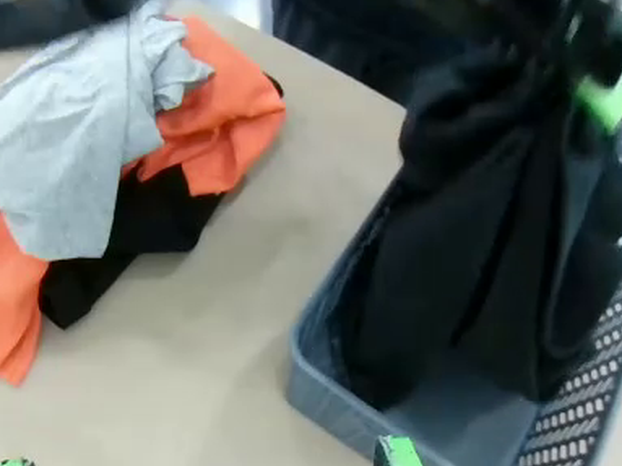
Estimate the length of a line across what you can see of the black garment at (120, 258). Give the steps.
Actual size ≈ 16.1 cm
Endpoints: (61, 327), (186, 182)
Apparent size = √((186 − 61)² + (327 − 182)²) = 191 px
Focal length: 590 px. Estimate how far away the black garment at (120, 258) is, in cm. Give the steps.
Distance = focal length × actual size ÷ apparent size = 590 × 16.1 ÷ 191 = 49.7 cm
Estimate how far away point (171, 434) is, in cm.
45.3
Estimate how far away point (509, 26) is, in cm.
18.4
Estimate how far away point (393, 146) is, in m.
0.563
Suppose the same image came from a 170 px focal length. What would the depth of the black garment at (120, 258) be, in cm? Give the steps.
Distance = focal length × actual size ÷ apparent size = 170 × 16.1 ÷ 191 = 14.3 cm
